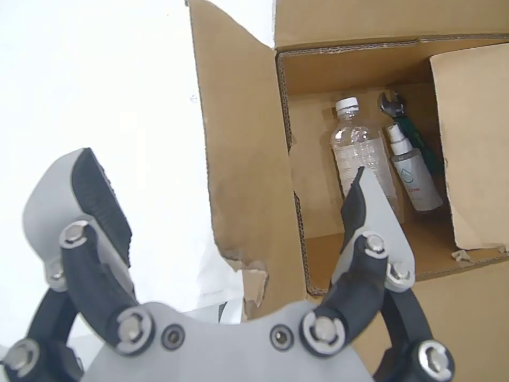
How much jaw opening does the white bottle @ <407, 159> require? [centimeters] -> About 3.7 cm across.
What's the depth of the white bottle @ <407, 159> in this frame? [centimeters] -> 36.1 cm from the camera.
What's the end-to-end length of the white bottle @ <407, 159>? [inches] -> My estimate is 5.3 in.
